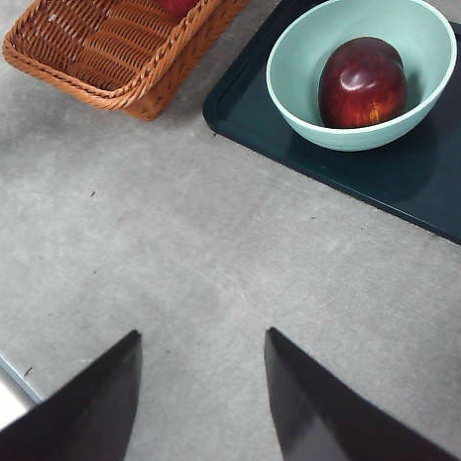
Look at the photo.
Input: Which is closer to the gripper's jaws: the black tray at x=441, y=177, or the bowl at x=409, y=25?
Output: black tray
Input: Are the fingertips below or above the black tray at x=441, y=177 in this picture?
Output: below
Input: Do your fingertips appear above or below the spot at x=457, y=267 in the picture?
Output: below
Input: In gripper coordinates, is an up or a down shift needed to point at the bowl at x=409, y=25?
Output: up
